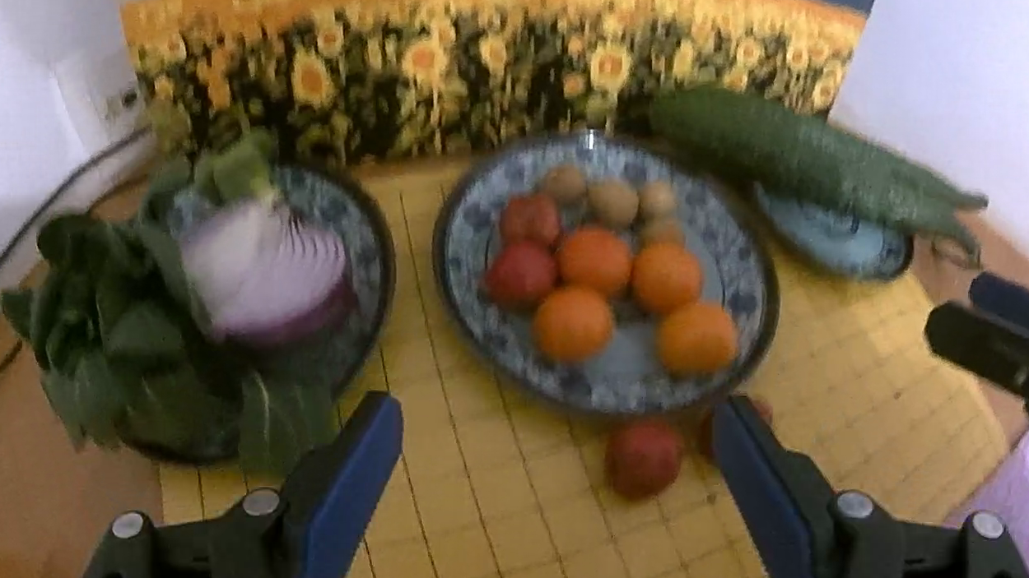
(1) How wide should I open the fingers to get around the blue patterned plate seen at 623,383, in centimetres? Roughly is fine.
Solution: 17 cm
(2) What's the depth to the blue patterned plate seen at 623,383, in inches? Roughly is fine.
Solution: 8 in
